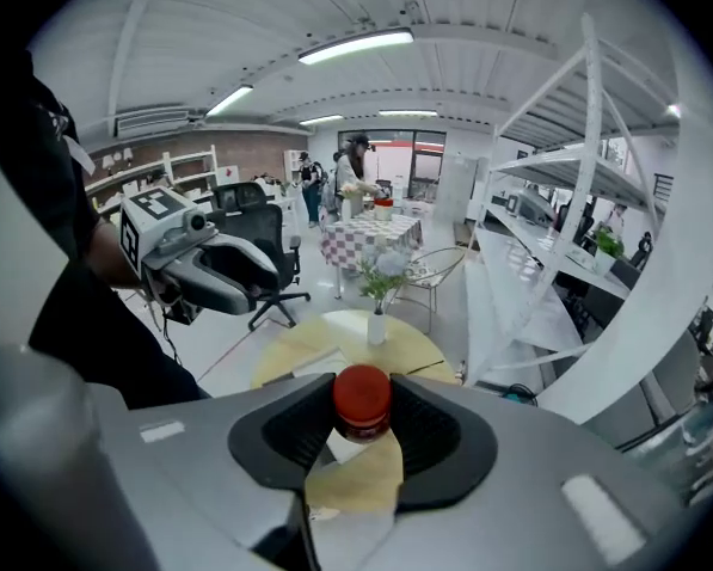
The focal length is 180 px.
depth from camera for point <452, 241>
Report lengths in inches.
The camera is 134.6 inches from point <452, 241>.
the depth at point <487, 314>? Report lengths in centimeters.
Looks like 146.6 centimeters.
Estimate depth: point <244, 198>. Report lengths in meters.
Roughly 0.891 meters from the viewpoint.
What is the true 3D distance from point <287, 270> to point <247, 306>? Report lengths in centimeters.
It comes to 127.7 centimeters.
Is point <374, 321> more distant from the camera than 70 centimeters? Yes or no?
no
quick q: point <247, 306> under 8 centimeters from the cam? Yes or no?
no
